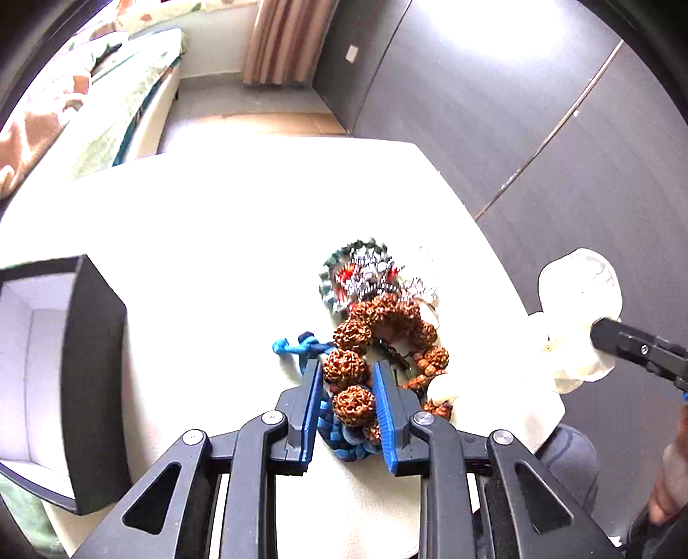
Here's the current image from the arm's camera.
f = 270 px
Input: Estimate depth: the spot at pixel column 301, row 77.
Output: 1146 millimetres
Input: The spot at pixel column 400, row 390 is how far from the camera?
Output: 98 millimetres
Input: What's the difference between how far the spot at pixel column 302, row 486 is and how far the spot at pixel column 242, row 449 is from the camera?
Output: 51 millimetres
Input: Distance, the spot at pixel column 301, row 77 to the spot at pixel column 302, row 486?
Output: 1770 millimetres
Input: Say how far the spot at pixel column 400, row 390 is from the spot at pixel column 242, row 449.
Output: 63 millimetres
